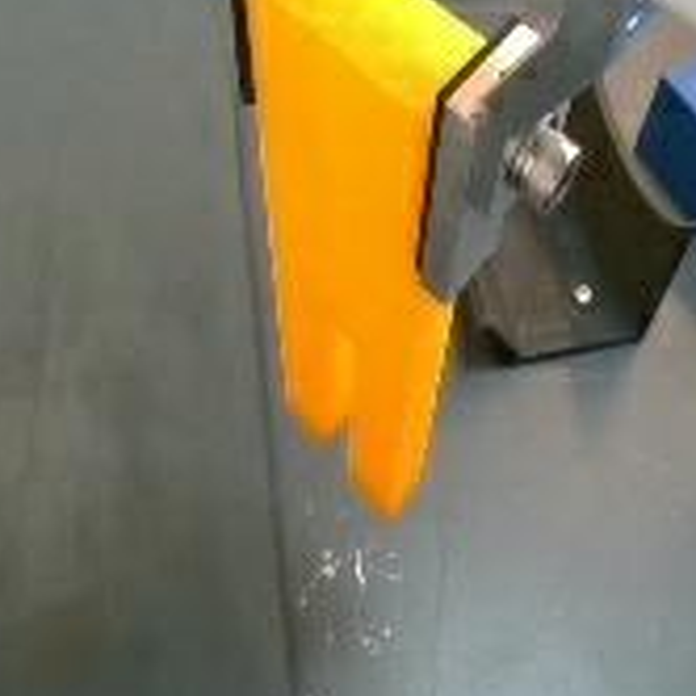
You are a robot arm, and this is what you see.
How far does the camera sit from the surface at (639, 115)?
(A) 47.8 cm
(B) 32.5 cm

A

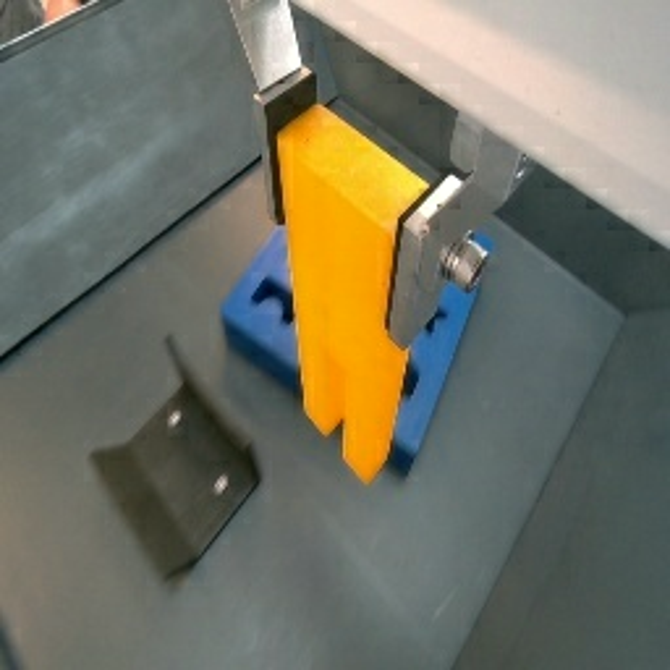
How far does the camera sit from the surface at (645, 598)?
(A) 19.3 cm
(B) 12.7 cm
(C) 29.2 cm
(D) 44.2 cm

C

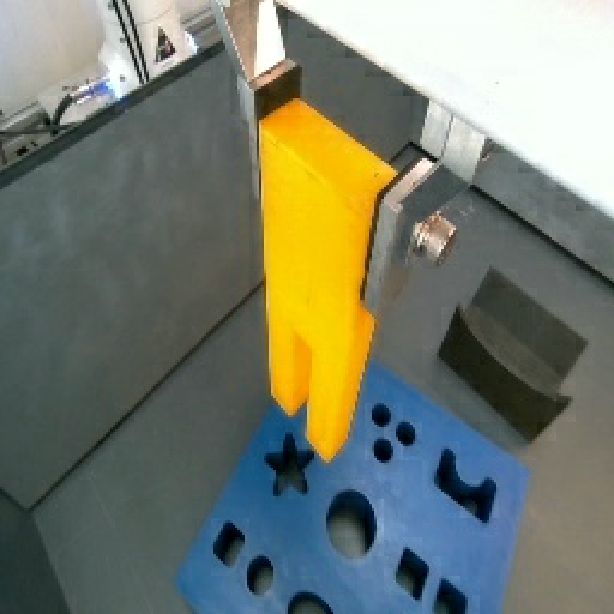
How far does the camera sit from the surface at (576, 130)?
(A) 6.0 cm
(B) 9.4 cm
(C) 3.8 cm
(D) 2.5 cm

A

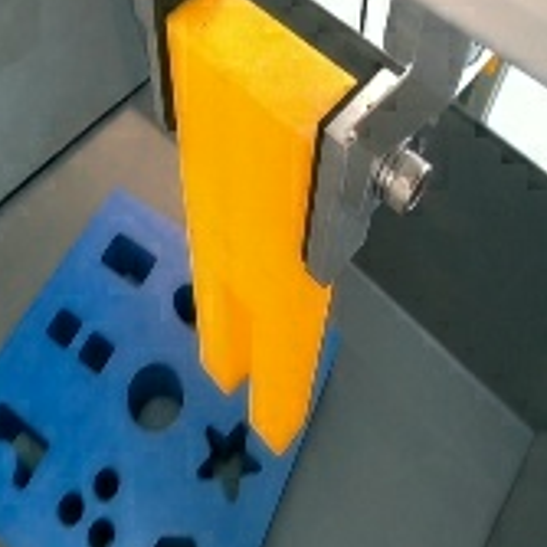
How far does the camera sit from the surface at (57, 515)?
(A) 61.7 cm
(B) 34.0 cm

B

